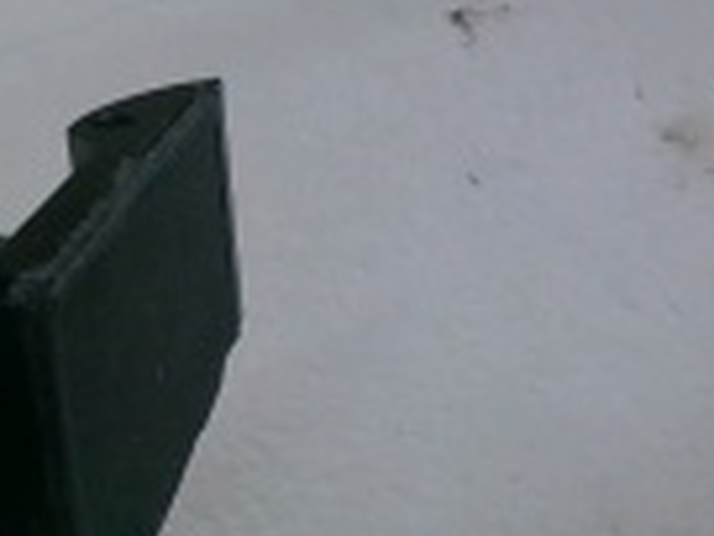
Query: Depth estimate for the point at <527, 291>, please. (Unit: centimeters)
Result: Looks like 17.9 centimeters.
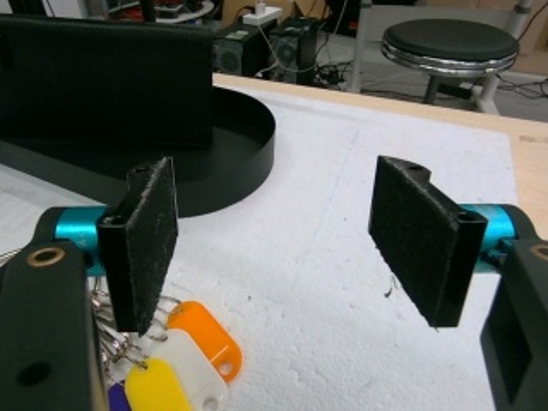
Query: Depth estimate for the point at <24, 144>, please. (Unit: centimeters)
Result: Looks like 31.7 centimeters.
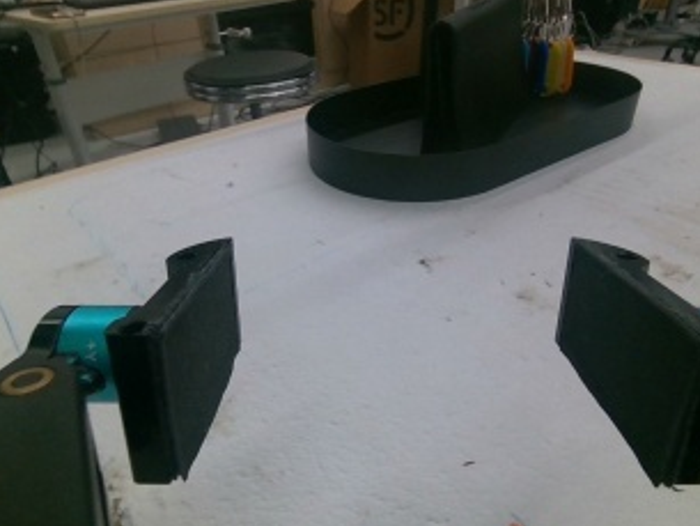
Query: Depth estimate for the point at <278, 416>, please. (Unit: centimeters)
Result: Looks like 17.5 centimeters.
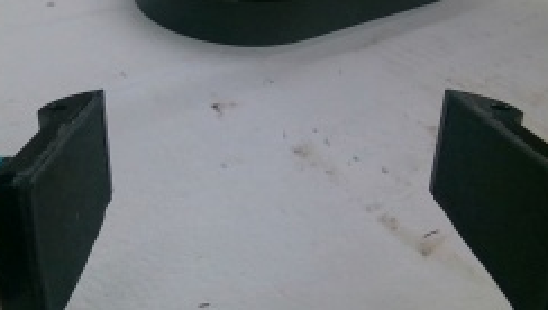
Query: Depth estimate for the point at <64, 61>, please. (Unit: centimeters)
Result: Looks like 26.6 centimeters.
